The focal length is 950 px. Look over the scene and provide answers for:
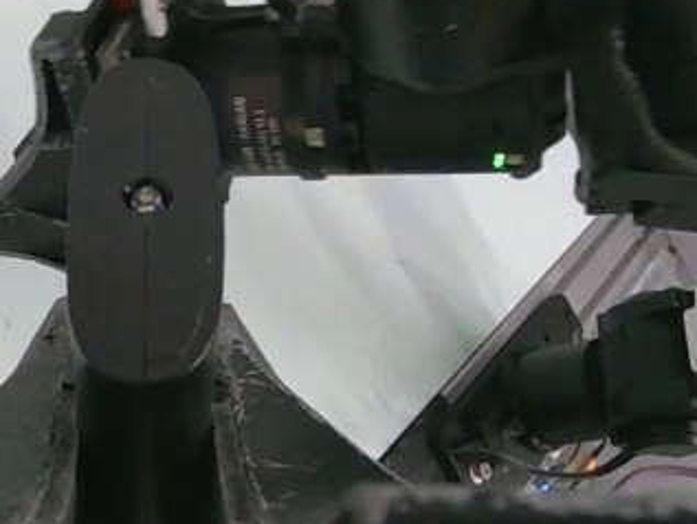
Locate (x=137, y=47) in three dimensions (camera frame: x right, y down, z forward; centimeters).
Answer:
(-6.2, -6.3, 27.0)

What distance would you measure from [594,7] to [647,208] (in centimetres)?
6.5

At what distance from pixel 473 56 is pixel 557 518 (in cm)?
21.8

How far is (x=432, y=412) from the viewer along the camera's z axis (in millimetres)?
609

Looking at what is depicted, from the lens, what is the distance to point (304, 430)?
0.095m

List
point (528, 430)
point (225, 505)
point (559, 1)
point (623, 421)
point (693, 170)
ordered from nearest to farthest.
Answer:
point (225, 505)
point (559, 1)
point (693, 170)
point (623, 421)
point (528, 430)

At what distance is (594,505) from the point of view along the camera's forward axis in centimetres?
3.7

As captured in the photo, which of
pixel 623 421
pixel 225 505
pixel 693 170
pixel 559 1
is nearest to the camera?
pixel 225 505

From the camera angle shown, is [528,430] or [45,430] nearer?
[45,430]

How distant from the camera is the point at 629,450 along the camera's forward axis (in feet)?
1.957

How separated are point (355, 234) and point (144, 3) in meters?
0.341

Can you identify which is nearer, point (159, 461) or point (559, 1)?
point (159, 461)

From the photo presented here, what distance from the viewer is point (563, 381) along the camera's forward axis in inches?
24.51

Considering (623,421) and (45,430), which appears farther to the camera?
(623,421)

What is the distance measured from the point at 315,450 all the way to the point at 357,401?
0.477 meters

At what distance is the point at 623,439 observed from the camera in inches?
23.29

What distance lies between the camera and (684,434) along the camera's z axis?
0.568m

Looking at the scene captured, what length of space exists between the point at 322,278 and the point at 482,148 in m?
0.288

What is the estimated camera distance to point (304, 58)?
0.289 m

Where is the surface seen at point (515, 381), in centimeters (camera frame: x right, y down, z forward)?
(10.3, 7.6, 64.5)

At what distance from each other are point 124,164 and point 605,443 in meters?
0.651

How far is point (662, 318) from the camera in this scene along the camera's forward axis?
22.53 inches

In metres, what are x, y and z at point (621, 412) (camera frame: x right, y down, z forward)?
(0.150, 0.084, 0.583)
